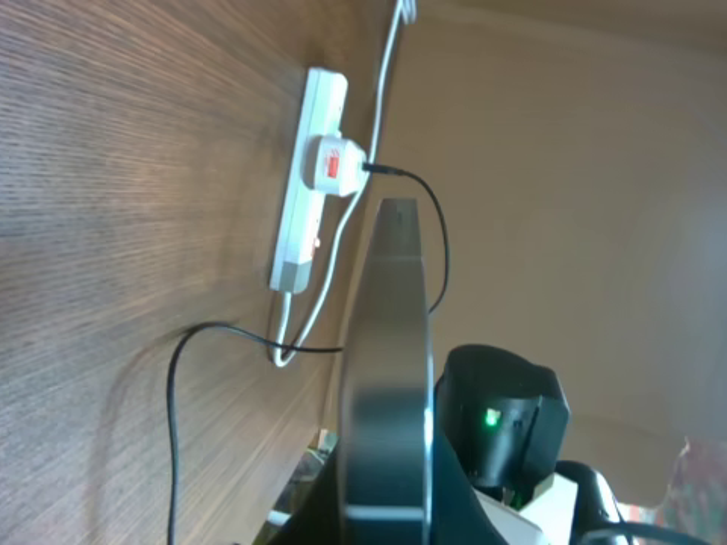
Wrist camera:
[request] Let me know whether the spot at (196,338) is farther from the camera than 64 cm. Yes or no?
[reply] No.
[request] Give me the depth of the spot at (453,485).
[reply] 6.7 cm.
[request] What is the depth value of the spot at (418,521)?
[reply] 6.0 cm.
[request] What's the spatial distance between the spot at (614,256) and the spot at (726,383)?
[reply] 30.8 cm.
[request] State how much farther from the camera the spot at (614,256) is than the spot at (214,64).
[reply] 49.6 cm.
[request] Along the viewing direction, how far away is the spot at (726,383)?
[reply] 79.8 cm.
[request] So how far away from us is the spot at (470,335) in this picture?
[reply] 83.5 cm.
